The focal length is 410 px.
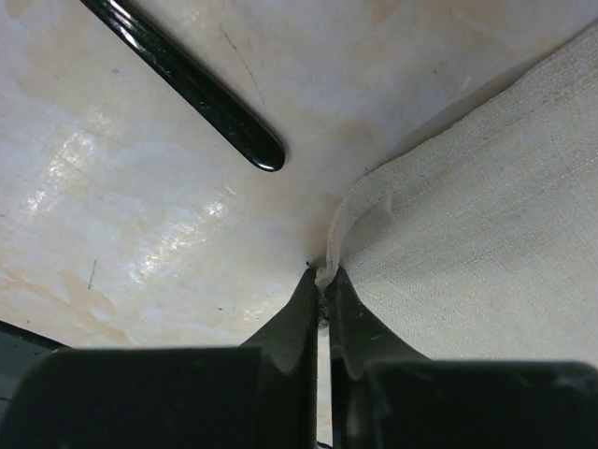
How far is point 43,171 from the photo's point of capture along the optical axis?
122 millimetres

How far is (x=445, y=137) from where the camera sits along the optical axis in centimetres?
10.6

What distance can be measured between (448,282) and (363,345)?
8.5 cm

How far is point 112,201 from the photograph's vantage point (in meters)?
0.129

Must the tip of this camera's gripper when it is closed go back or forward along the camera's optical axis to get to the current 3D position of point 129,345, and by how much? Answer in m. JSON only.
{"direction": "forward", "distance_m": 0.043}

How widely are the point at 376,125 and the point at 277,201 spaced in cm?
3.9

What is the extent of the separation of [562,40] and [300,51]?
60 mm

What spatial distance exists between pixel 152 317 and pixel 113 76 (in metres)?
0.108

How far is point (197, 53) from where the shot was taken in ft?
0.311

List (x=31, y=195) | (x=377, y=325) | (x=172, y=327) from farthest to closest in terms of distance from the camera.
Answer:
(x=172, y=327), (x=31, y=195), (x=377, y=325)

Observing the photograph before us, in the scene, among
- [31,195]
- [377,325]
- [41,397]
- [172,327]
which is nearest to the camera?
[41,397]

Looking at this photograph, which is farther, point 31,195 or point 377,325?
point 31,195

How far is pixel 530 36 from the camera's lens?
8.8 cm

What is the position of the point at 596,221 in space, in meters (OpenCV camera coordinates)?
(0.097, -0.001, 0.124)

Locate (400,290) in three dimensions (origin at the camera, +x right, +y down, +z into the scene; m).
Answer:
(0.039, 0.026, 0.154)

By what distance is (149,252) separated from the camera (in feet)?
0.476

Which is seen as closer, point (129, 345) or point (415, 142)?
point (415, 142)

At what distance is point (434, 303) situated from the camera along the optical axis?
15.9cm

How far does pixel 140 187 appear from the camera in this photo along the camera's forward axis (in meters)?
0.124

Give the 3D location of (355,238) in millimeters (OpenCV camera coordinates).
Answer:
(19, 5, 135)

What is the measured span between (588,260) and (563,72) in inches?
3.08

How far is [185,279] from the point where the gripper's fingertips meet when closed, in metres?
0.053

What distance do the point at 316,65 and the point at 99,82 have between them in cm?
5.3

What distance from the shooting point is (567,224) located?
0.126m

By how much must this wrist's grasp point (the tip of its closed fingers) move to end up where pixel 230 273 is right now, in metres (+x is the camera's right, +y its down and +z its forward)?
(-0.035, -0.001, 0.003)

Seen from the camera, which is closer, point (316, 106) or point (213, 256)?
point (316, 106)

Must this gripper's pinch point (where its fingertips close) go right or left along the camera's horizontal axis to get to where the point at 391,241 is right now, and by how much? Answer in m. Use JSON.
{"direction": "right", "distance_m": 0.021}
